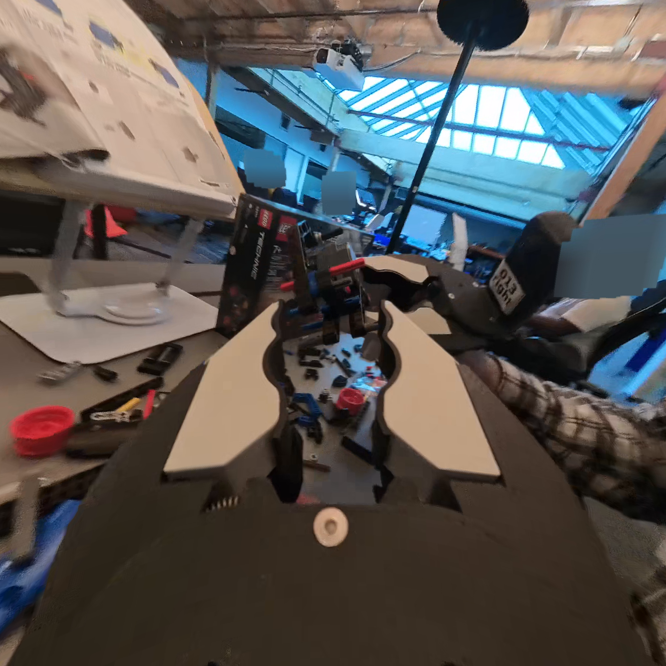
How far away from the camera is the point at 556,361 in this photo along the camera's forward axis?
562mm

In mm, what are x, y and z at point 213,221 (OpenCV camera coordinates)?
(-1828, -1701, 4262)

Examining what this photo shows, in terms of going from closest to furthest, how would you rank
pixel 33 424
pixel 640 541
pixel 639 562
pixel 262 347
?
pixel 262 347, pixel 33 424, pixel 639 562, pixel 640 541

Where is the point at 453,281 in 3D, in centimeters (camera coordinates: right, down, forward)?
(10.8, -4.7, 25.2)

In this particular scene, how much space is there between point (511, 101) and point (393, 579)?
6559 millimetres

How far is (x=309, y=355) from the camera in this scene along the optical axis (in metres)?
0.433

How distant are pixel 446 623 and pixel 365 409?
1.018 ft

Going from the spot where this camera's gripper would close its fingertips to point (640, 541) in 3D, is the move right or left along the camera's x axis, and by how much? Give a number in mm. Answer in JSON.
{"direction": "right", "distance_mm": 297}

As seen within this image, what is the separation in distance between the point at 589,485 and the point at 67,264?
0.600 meters

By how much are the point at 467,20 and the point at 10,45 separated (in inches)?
72.78

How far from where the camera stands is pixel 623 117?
3610 mm

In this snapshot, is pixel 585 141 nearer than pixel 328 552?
No

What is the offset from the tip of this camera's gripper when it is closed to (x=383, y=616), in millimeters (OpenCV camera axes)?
(7, 56, -112)

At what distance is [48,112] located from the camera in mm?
208

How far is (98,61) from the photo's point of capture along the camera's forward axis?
28.9cm

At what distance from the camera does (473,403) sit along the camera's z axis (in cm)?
7.8

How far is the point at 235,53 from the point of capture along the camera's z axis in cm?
495.5

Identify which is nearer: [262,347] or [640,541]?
[262,347]

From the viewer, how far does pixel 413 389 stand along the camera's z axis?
0.082m

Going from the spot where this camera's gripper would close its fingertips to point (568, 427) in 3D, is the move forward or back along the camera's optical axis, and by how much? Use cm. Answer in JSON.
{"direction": "forward", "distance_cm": 14.4}

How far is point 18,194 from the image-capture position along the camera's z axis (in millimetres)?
949

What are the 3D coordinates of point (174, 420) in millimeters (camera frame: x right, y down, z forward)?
(-41, 23, 73)

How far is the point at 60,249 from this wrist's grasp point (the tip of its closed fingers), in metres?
0.311

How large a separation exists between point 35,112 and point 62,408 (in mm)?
217

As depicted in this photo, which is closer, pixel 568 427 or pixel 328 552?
pixel 328 552

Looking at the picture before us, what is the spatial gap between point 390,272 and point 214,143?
363 millimetres

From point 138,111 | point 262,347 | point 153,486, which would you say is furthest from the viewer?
point 138,111
